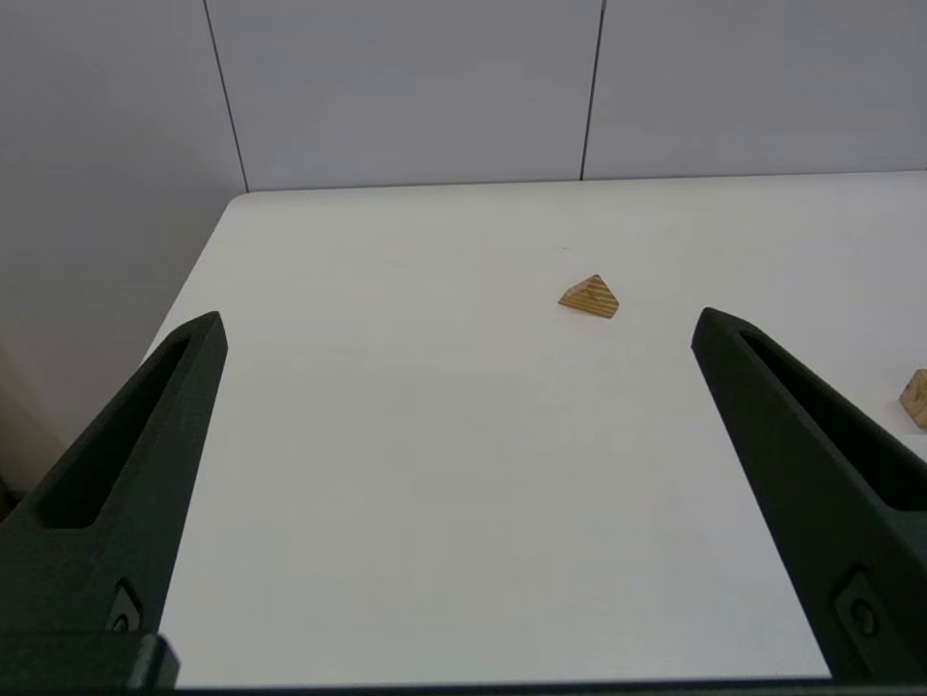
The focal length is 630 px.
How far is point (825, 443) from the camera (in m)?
0.09
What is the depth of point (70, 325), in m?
0.86
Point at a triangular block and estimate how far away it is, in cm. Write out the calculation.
Pixel: (592, 298)
Edges: (571, 287), (617, 301)
Size in the image = √((617 − 571)² + (301 − 287)²) = 48 px
True size ≈ 4.1 cm
Depth = focal length × true size / size in the image = 630 × 4.1 / 48 = 53.8 cm
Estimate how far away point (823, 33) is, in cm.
62.4
